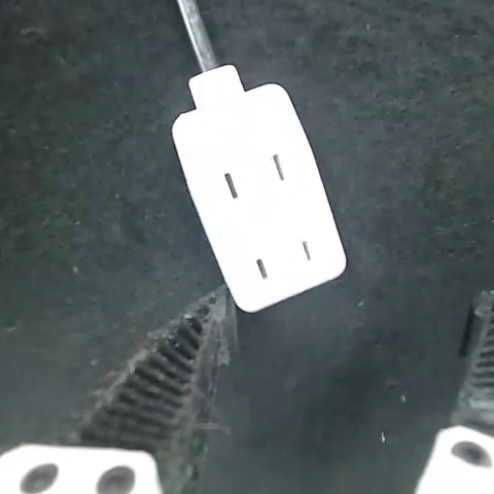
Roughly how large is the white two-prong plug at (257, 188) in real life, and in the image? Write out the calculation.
True span ≈ 5.9 cm
Endpoints: (211, 70), (298, 293)
Span in pixels = √((298 − 211)² + (293 − 70)²) = 239 px
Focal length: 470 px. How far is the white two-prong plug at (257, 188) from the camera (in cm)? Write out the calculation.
Distance from the camera = focal length × true span ÷ span in pixels = 470 × 5.9 ÷ 239 = 11.6 cm
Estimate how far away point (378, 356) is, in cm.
15.2
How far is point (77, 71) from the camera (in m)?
0.113
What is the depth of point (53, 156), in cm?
11.7
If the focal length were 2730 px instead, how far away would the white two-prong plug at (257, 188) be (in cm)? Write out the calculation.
Distance from the camera = focal length × true span ÷ span in pixels = 2730 × 5.9 ÷ 239 = 67.4 cm
